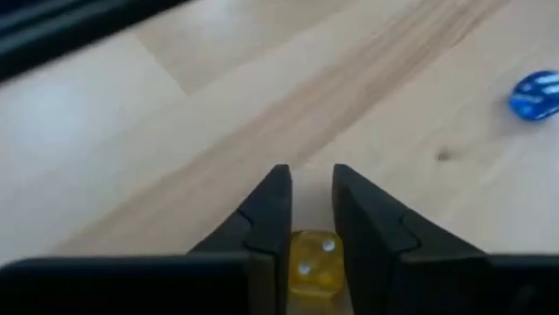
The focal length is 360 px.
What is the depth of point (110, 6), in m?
0.15
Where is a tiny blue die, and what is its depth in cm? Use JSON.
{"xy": [540, 96], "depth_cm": 12.6}
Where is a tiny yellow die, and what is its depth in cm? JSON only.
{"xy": [312, 256], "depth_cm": 9.2}
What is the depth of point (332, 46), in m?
0.15
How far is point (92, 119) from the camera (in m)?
0.12
